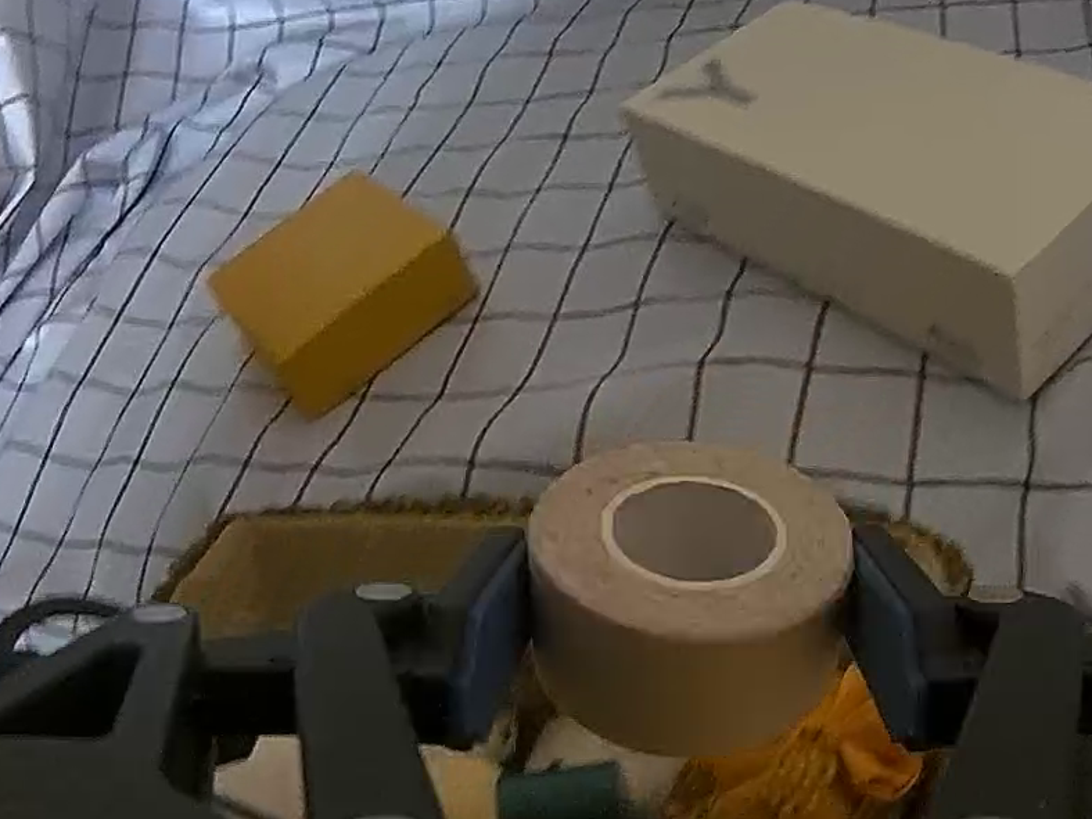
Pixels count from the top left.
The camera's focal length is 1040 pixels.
Q: Does the beige tape roll fit in 2 cm of space side to side?
A: No.
